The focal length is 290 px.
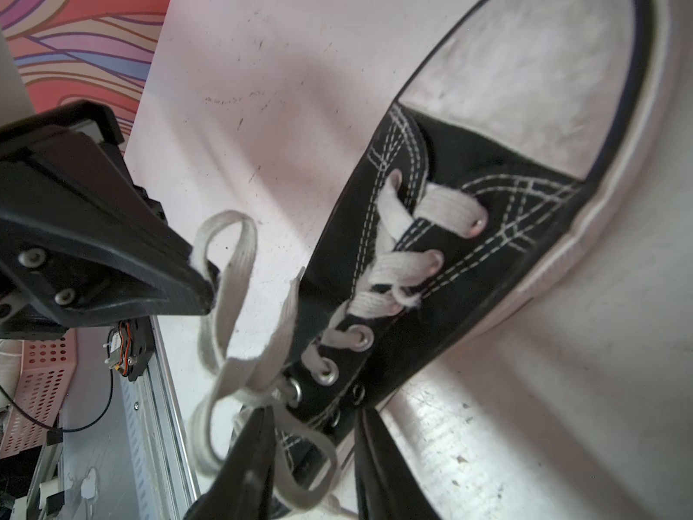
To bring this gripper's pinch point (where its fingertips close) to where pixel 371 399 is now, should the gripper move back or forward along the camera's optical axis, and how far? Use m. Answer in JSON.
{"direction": "forward", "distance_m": 0.021}

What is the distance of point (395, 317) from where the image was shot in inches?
4.13

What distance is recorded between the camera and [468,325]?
0.101m

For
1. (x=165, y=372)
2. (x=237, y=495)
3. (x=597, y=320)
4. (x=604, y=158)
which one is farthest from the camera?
(x=165, y=372)

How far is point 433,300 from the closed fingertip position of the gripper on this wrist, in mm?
54

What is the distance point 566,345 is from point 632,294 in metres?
0.024

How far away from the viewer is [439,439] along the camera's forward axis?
13.1cm

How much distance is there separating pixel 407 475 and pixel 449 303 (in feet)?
0.168

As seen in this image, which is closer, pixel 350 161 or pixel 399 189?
pixel 399 189

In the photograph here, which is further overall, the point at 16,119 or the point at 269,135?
the point at 269,135

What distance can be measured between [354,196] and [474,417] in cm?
10.0

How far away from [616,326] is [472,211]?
6.1cm

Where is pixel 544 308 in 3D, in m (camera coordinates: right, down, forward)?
(0.071, 0.016, 0.114)

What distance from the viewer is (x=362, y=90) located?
171mm

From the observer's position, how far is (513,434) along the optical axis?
4.56 inches

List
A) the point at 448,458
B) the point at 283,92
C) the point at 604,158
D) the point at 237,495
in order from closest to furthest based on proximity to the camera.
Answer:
the point at 237,495 → the point at 604,158 → the point at 448,458 → the point at 283,92

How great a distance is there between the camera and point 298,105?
0.205 metres

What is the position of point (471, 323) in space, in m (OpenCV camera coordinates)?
(0.040, 0.019, 0.100)

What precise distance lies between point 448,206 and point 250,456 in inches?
3.26

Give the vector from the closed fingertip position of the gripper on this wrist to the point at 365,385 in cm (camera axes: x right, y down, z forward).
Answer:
(1.5, -0.4, 2.1)

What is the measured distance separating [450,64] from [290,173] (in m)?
0.126

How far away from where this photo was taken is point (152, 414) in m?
0.308

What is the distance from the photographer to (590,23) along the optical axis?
0.080 metres

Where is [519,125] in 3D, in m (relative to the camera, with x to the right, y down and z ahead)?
(0.047, -0.035, 0.086)

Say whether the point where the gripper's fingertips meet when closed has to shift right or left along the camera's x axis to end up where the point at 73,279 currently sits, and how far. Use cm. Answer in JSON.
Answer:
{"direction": "left", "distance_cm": 10.3}

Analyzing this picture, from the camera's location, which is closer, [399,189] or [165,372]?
[399,189]

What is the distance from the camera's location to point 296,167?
20.1 centimetres
